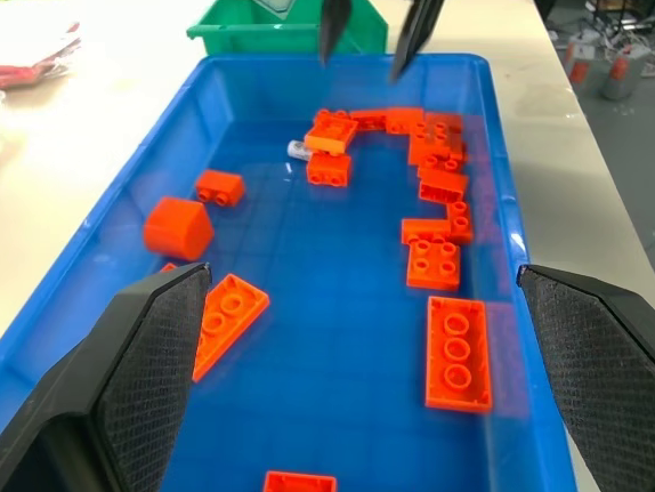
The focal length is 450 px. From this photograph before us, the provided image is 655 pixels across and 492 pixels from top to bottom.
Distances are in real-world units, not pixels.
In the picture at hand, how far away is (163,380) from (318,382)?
0.161 meters

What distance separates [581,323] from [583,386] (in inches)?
0.43

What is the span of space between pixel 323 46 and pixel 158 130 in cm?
12.6

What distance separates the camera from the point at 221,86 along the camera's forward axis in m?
0.373

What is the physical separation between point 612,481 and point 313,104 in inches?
13.68

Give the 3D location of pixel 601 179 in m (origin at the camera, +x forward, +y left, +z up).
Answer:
(0.327, -0.202, 0.049)

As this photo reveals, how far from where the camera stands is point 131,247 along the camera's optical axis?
264 millimetres

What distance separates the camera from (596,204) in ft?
1.013

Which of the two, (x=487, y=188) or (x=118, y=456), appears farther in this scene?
(x=487, y=188)

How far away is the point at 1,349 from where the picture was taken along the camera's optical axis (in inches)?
7.33

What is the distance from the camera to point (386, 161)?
0.340 metres

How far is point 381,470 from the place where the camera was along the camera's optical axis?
197 mm

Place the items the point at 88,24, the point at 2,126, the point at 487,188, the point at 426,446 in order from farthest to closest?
the point at 88,24 > the point at 2,126 > the point at 487,188 > the point at 426,446

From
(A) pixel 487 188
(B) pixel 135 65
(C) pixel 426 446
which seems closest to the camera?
(C) pixel 426 446

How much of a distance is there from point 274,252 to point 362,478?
0.469 ft

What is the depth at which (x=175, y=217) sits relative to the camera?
27.2cm

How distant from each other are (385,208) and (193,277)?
0.740 feet

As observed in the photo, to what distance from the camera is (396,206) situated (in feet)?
1.006

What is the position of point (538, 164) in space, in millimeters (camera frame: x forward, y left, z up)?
(339, -160, 62)

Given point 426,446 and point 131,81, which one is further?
point 131,81

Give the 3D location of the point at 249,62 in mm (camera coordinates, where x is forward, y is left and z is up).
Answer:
(360, 63, 149)

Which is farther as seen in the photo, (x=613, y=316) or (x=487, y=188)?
(x=487, y=188)

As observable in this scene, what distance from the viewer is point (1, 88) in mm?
485
